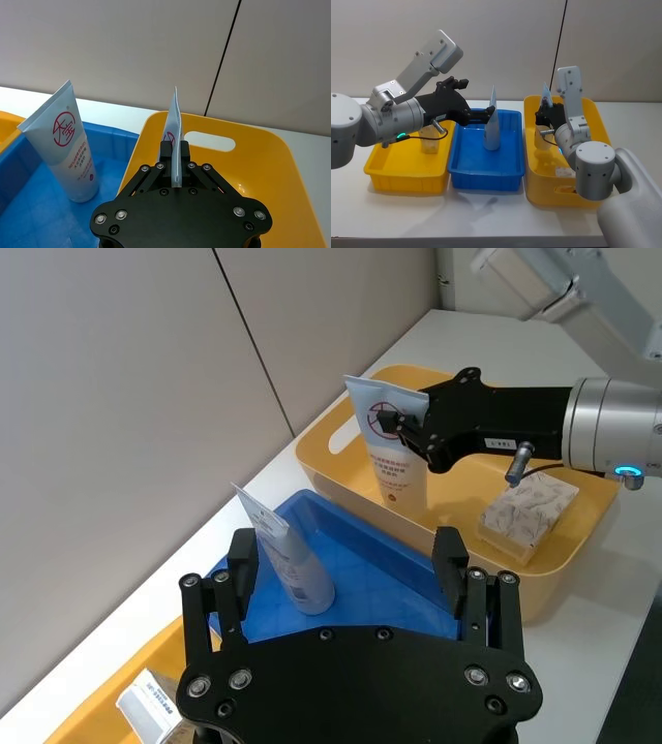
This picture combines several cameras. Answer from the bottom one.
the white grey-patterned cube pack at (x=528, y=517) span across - 2.4 inches
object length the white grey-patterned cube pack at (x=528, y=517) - 3.9 inches
